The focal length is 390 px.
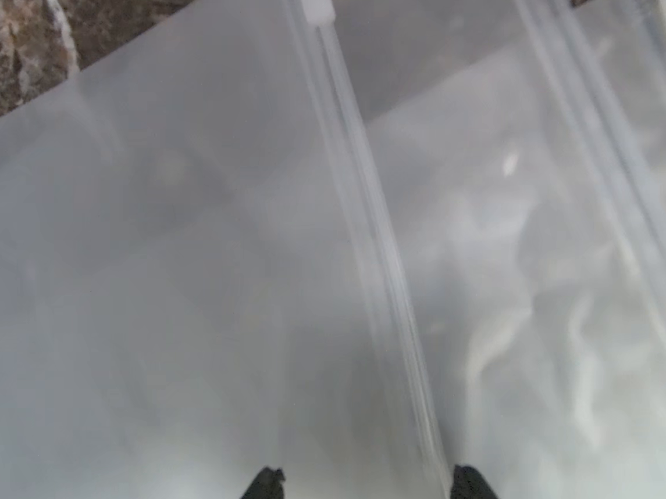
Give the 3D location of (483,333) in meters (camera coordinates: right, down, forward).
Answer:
(0.038, 0.020, 0.096)

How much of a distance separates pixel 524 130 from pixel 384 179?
3.5 centimetres

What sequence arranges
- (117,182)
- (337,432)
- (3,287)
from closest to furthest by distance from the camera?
(337,432)
(117,182)
(3,287)

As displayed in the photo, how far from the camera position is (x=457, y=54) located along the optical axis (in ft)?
0.31

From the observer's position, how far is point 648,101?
0.08 metres

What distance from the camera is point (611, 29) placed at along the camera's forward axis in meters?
0.08

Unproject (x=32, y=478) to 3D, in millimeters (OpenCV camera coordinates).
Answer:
(-112, 81, 153)

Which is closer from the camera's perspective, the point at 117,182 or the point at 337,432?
the point at 337,432

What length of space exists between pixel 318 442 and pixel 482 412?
0.156 feet

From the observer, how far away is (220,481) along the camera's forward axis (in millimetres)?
125

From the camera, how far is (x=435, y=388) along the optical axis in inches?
3.97

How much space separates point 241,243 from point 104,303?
5.6cm

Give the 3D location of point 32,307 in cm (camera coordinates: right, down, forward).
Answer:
(-10.7, 2.0, 14.8)

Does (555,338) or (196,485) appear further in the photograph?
(196,485)

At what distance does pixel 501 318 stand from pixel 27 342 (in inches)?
6.44

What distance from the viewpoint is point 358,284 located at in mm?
106

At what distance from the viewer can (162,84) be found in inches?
4.89

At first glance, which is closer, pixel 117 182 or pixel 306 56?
pixel 306 56

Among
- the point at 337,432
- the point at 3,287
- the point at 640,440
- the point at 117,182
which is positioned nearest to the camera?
the point at 640,440

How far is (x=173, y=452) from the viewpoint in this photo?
0.429 feet

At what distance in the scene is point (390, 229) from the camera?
0.336 ft

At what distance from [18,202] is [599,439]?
19.4cm
